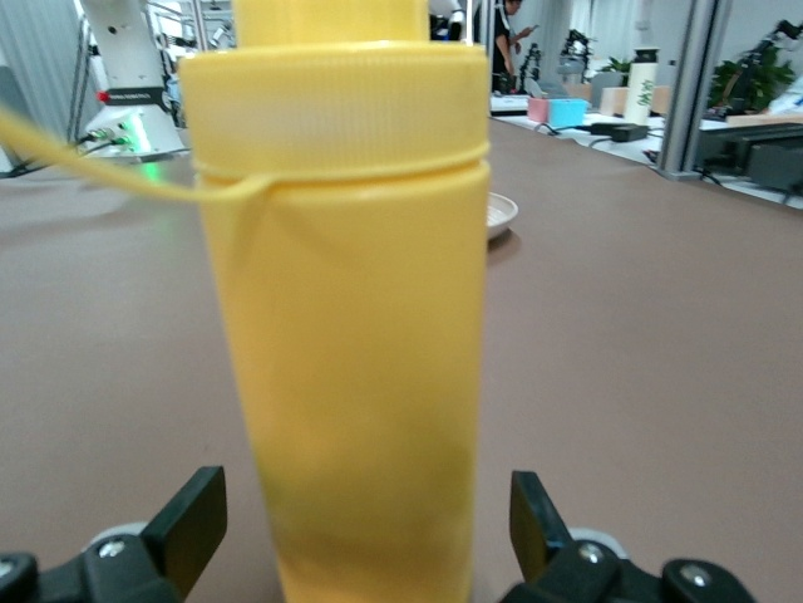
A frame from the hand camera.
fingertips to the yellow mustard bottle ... 4.3 inches
